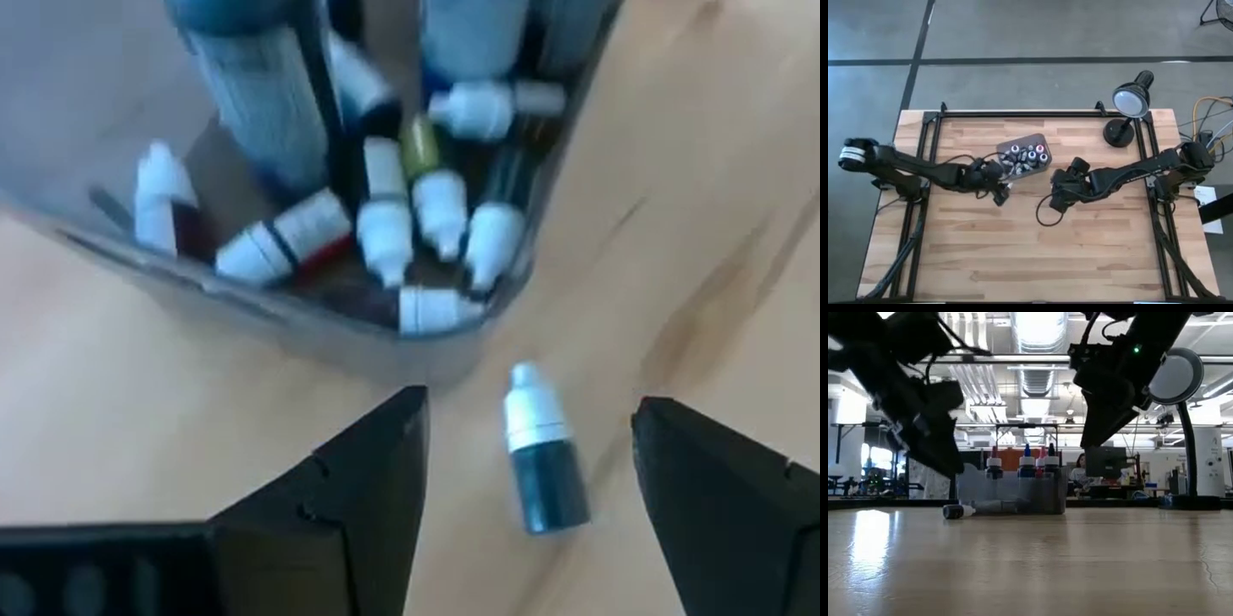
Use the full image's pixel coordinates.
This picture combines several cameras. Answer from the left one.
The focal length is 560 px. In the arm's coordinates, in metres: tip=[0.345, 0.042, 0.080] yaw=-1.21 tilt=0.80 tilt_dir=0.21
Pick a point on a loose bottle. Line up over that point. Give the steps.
Loose bottle: at (541, 453)
Where the gripper would land: (486, 476)
Gap right in the picture ≈ 0.014 m
Gap up in the picture ≈ 0.003 m
Picture right, in the arm's axes = (cos(yaw), sin(yaw)) = (cos(-1.21), sin(-1.21)) = (0.353, -0.936)
Picture up, in the arm's axes = (-sin(yaw), cos(yaw)) = (0.936, 0.353)
Move = gap right × picture right + gap up × picture up = 0.014 × (0.353, -0.936) + 0.003 × (0.936, 0.353) = (0.008, -0.012) m
New position = tip + move = (0.345, 0.042) + (0.008, -0.012) = (0.353, 0.030) m
Length of the move = √(0.008² + (-0.012)²) = 0.014 m
Already lined up (within 0.02 m)? 0.014 < 0.02, so yes
